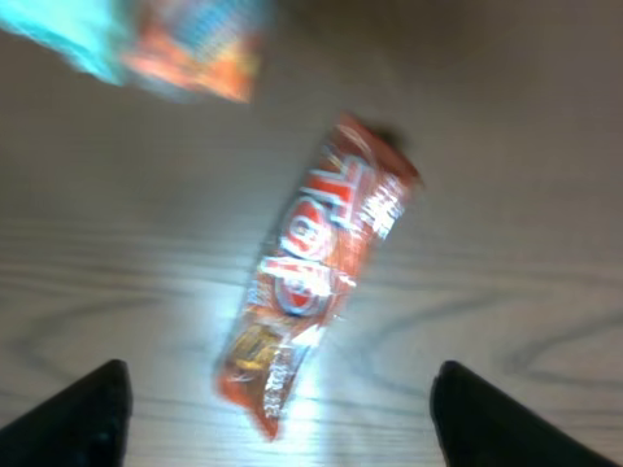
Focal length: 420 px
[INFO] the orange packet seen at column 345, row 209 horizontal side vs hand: right
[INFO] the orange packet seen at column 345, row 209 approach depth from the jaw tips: 4.8 inches
